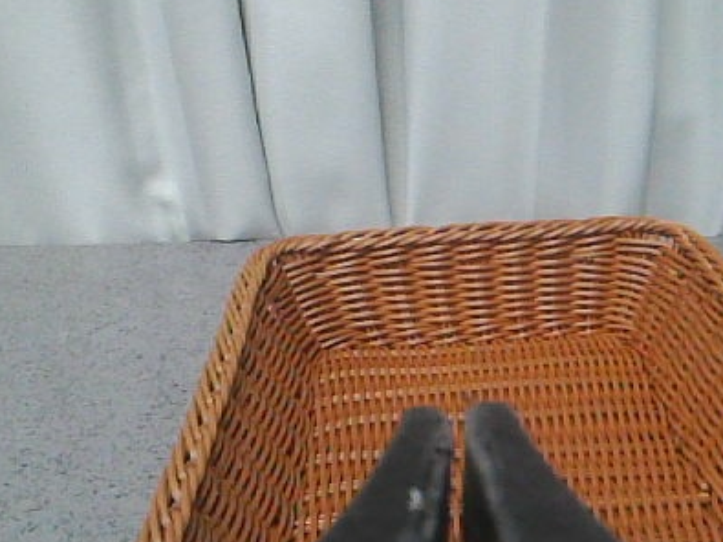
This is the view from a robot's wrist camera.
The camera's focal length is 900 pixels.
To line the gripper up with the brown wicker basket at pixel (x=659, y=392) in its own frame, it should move 11 centimetres to the right and 14 centimetres down.
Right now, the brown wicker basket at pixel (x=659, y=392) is 34 centimetres from the gripper tips.
